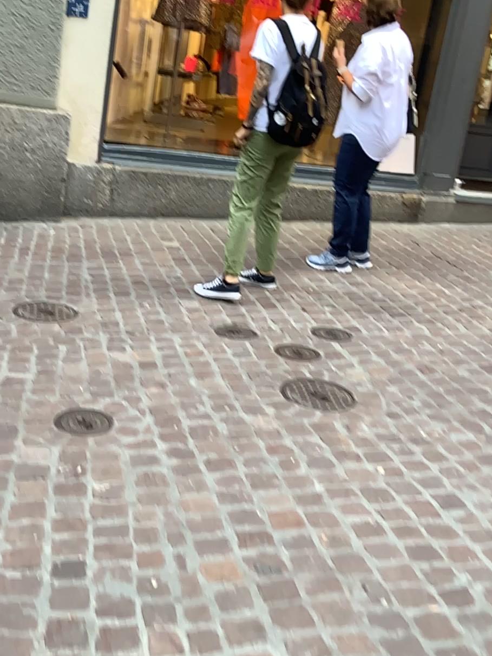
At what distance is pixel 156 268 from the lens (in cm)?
480

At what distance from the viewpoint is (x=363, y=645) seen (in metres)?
2.03

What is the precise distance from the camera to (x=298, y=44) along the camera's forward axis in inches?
160

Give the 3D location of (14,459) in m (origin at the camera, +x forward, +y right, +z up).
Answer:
(2.67, -0.71, -0.40)

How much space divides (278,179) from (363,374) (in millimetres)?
1261

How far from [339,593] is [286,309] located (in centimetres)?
230

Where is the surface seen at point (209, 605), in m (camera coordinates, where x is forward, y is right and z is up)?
(2.11, -0.09, -0.65)

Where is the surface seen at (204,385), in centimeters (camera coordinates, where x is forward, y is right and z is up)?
(338, -16, -22)

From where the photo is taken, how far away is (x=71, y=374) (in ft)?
11.0

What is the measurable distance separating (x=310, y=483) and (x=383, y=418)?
25.0 inches

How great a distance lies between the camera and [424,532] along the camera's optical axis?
2526 mm

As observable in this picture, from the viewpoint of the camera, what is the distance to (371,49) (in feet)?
15.3

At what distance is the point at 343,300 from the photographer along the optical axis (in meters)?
4.61

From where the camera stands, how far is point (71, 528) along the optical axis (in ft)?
7.71

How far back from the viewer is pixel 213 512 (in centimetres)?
250
